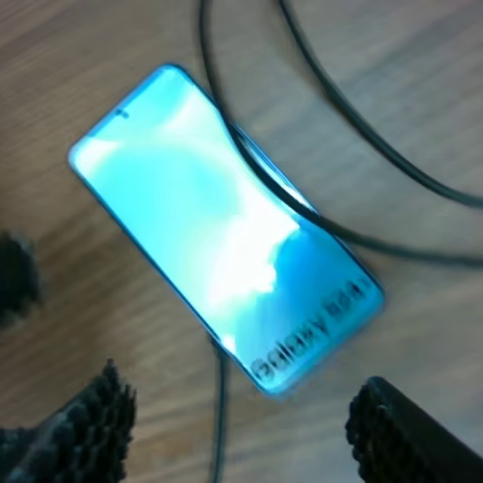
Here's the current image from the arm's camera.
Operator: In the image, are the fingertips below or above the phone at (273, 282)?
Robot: In the image, the fingertips are below the phone at (273, 282).
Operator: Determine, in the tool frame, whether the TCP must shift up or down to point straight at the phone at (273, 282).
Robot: Go down.
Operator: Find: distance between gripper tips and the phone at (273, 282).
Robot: Close to 0.114 m.
